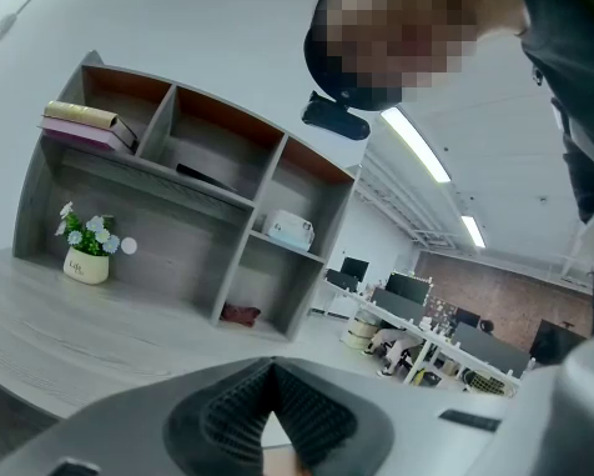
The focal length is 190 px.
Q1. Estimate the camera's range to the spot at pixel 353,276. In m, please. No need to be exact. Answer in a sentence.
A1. In camera coordinates, the spot at pixel 353,276 has a depth of 3.02 metres.

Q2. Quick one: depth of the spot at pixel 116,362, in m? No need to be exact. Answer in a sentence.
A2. The depth of the spot at pixel 116,362 is 0.16 metres.

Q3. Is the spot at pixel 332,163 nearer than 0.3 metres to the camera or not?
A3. no

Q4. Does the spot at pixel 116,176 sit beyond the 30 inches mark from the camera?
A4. no

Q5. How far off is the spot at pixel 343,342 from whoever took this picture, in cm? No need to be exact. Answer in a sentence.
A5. The z-distance from the camera to the spot at pixel 343,342 is 250 centimetres.

